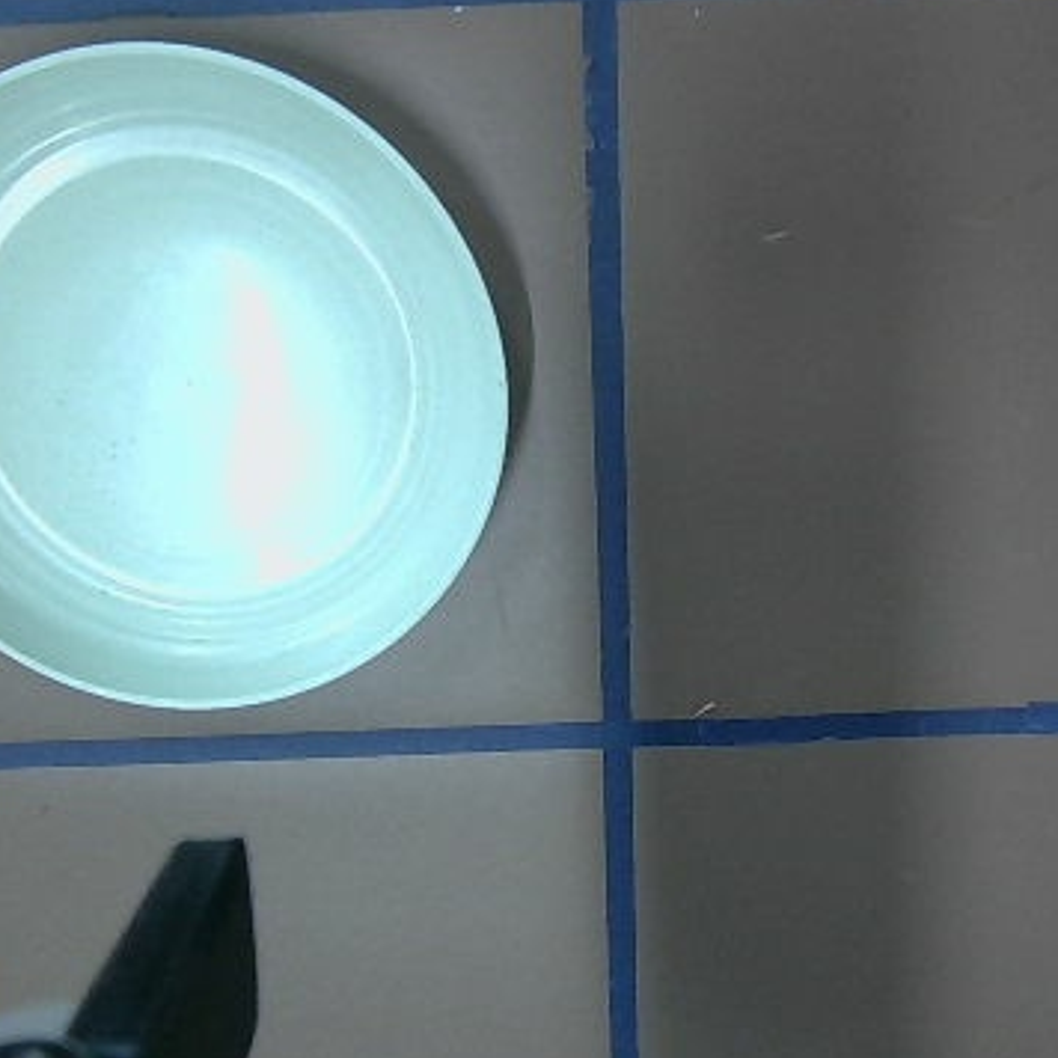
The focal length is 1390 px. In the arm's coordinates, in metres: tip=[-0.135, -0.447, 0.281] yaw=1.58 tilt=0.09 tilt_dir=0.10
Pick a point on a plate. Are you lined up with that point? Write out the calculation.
Plate: at (170, 393)
Spot straight below the gripper: (617, 383)
Gap right in the image ≈ -0.138 m
Gap up in the image ≈ 0.000 m
Image right, in the arm's axes = (cos(yaw), sin(yaw)) = (cos(1.58), sin(1.58)) = (-0.009, 1.000)
Image up, in the arm's axes = (-sin(yaw), cos(yaw)) = (-1.000, -0.009)
Move = gap right × image right + gap up × image up = -0.138 × (-0.009, 1.000) + 0.000 × (-1.000, -0.009) = (0.001, -0.138) m
Target = tip + move = (-0.135, -0.447) + (0.001, -0.138) = (-0.134, -0.585) m
Length of the move = √(0.001² + (-0.138)²) = 0.138 m
Lined up (within 0.02 m)? 0.138 ≥ 0.02, so no
